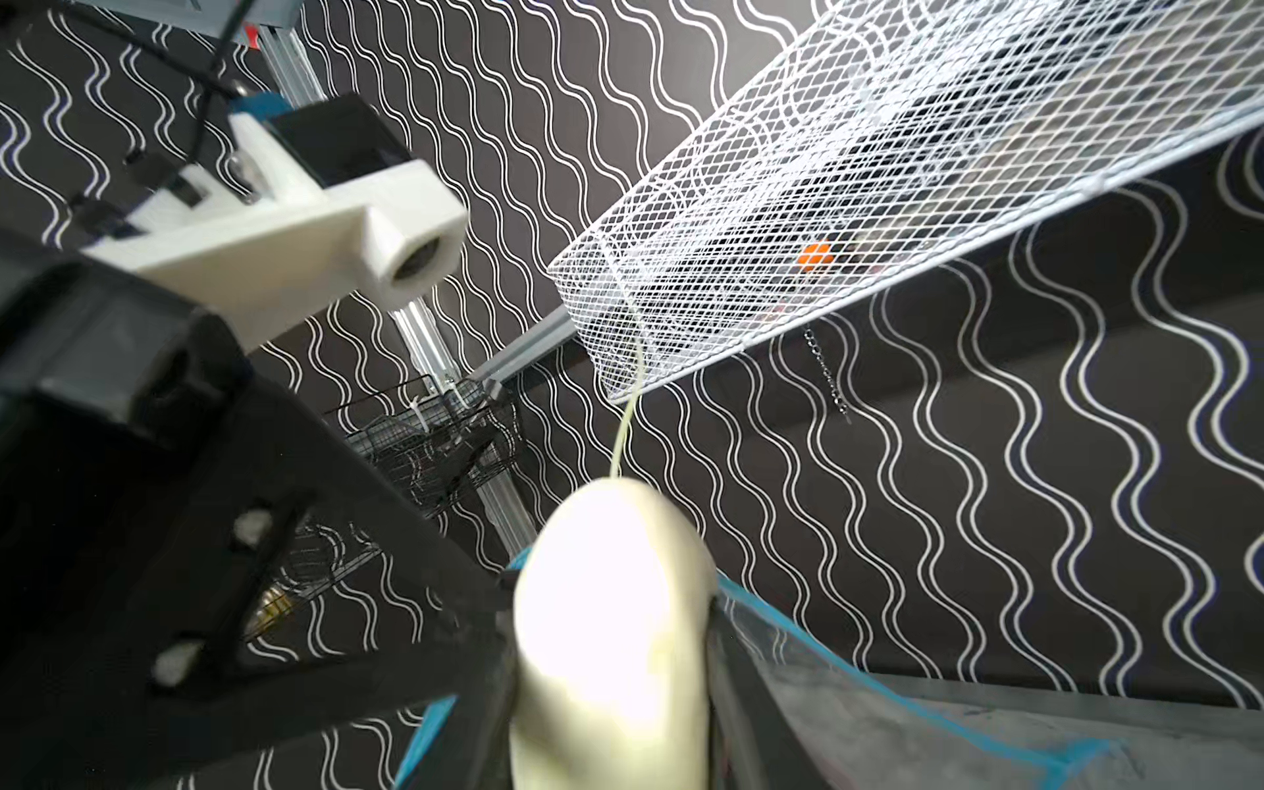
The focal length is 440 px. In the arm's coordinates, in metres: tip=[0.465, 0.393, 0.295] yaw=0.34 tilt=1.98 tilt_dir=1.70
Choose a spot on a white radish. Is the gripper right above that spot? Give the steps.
White radish: pixel (609, 616)
Spot straight below the gripper: (604, 634)
Offset right in the picture ≈ 0.007 m
Offset up in the picture ≈ -0.017 m (as if seen from straight overhead; perspective puts the point's pixel above the landing spot)
Picture right, in the arm's axes = (cos(yaw), sin(yaw)) = (cos(0.34), sin(0.34)) = (0.943, 0.333)
Picture up, in the arm's axes = (-sin(yaw), cos(yaw)) = (-0.333, 0.943)
Move = offset right × picture right + offset up × picture up = 0.007 × (0.943, 0.333) + (-0.017) × (-0.333, 0.943) = (0.012, -0.014) m
New position = tip + move = (0.465, 0.393) + (0.012, -0.014) = (0.477, 0.379) m
Distance to move = √(0.012² + (-0.014)²) = 0.018 m
Lined up (within 0.02 m)? 0.018 < 0.02, so yes
